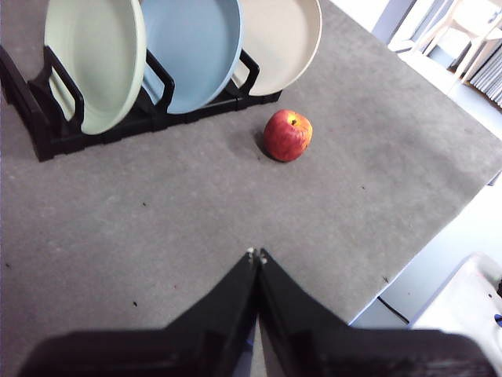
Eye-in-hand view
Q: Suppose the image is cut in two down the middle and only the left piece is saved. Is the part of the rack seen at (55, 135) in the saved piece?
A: Yes.
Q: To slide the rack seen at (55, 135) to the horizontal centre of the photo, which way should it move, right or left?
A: Right.
